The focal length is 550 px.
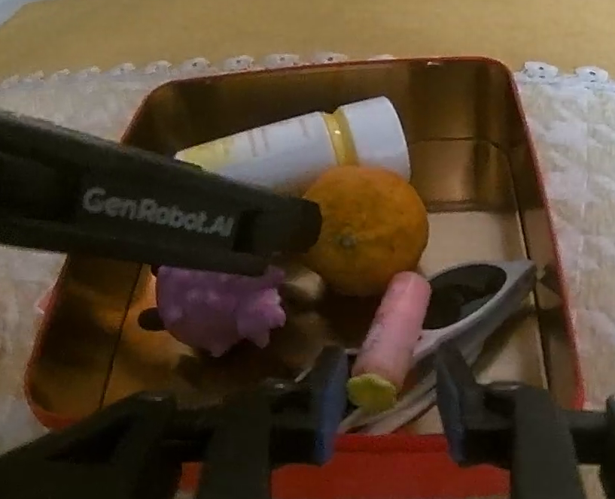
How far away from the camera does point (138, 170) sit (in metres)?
0.09

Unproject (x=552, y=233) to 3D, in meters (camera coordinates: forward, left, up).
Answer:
(0.174, -0.081, 0.005)

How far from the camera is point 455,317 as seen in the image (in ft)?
0.65

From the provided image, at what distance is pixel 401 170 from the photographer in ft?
0.80

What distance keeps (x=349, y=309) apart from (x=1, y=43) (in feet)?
1.78

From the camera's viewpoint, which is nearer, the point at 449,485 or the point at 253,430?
the point at 253,430

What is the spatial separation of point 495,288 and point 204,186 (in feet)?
0.46

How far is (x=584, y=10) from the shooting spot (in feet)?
1.21

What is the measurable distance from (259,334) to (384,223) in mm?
62

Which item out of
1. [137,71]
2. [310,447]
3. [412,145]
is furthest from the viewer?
[137,71]

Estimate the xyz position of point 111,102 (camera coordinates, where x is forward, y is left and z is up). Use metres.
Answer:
(0.393, 0.149, 0.107)

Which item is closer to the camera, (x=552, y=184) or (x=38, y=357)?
(x=38, y=357)

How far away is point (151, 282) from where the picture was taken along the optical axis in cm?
26.7

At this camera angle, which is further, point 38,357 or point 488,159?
point 488,159

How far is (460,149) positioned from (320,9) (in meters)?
0.21

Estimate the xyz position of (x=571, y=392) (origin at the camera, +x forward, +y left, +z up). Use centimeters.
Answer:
(14.5, -7.5, -4.2)

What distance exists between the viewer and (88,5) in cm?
53.8

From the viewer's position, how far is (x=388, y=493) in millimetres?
176

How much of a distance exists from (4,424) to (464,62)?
283 millimetres

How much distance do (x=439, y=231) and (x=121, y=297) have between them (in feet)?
0.50

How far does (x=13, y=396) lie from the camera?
24.7 centimetres

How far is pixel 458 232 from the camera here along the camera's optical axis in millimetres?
259

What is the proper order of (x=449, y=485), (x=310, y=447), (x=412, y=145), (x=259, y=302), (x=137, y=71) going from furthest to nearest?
(x=137, y=71) > (x=412, y=145) > (x=259, y=302) > (x=449, y=485) > (x=310, y=447)
